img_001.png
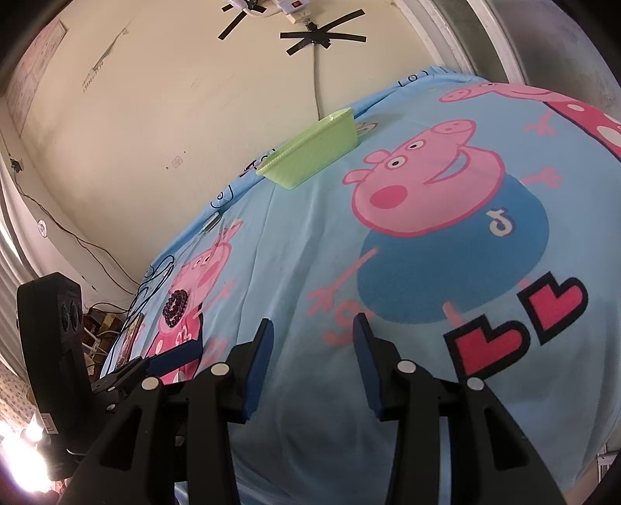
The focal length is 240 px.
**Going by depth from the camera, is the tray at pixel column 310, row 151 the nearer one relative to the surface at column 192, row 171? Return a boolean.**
True

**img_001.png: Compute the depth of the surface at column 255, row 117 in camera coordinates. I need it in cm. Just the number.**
50.3

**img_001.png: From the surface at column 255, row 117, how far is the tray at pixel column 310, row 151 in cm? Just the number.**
32.6

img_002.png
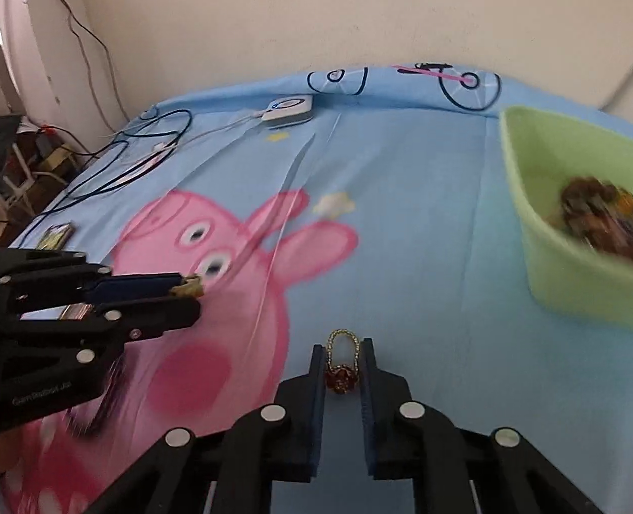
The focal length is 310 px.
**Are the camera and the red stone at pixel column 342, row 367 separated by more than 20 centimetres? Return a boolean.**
False

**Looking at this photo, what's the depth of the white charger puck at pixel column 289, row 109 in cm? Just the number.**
33.8

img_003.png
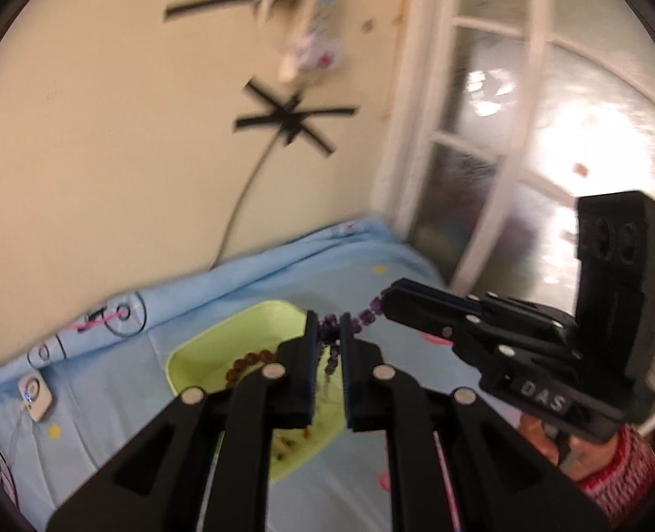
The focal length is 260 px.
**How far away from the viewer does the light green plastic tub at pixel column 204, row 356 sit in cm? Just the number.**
26.2

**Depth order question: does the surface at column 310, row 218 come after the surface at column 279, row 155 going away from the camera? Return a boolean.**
True

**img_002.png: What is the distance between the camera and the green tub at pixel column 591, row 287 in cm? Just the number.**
8.3

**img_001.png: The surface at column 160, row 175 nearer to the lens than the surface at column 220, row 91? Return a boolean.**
False

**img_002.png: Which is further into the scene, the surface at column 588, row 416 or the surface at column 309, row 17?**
surface at column 309, row 17

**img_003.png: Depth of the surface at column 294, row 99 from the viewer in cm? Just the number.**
32.2

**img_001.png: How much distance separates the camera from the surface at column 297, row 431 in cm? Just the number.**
10.2

